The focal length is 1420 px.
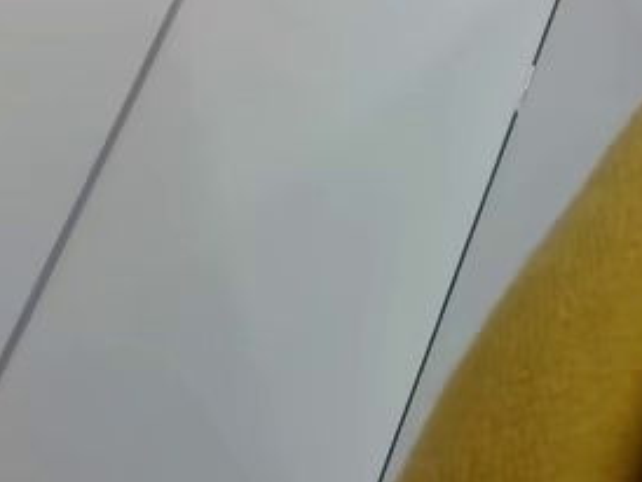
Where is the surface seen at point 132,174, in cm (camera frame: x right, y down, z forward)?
(-9.6, -3.4, 74.2)

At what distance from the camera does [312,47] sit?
0.880 m

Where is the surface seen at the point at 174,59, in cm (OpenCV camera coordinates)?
(-7.6, -9.5, 76.3)

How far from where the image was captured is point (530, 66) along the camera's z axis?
1174 millimetres

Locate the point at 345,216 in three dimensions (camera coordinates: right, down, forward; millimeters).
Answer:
(16, -16, 937)

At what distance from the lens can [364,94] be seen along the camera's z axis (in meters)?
0.942

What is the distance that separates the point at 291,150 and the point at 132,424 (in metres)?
0.205

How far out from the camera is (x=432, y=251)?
1055mm

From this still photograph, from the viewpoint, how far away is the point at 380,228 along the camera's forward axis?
0.981 metres

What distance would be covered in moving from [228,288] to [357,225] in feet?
0.496

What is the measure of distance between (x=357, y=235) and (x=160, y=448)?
0.766 ft

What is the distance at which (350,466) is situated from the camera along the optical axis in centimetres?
98.0

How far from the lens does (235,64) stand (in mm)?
810

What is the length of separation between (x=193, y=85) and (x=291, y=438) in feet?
0.824

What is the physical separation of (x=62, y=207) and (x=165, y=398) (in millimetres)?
141

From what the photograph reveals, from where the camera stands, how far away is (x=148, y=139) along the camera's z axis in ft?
2.462

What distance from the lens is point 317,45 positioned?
88.3 cm

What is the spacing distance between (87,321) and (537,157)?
0.511 m
